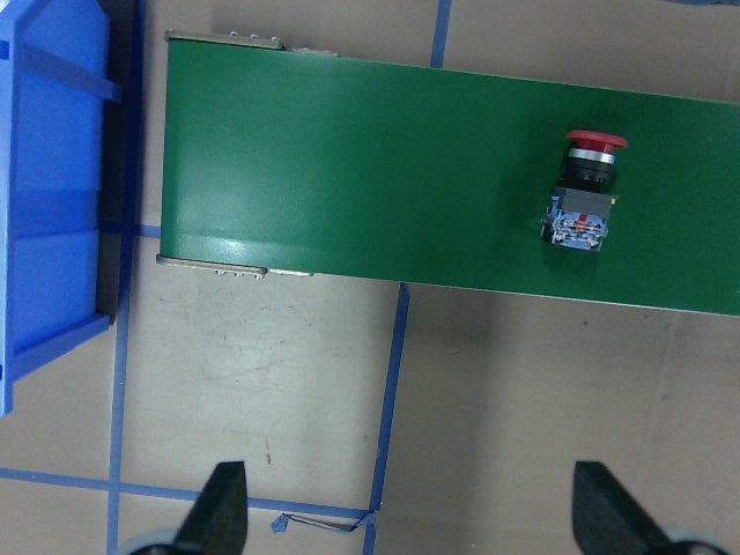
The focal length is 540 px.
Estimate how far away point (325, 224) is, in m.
0.383
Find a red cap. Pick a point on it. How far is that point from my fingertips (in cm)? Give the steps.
Where the fingertips would meet: pixel (414, 472), depth ≈ 16.0 cm
Red cap: pixel (586, 139), depth ≈ 36.1 cm
Ahead = object depth - fingertip depth = 36.1 - 16.0 = 20.1 cm
Right of the fingertips ≈ 13.2 cm
Down from the fingertips ≈ -15.2 cm
Distance = sqrt(ahead^2 + right^2 + down^2) = sqrt(20.1^2 + 13.2^2 + (-15.2)^2) = 28.4 cm
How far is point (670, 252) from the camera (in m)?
0.390
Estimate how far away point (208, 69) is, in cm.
36.5
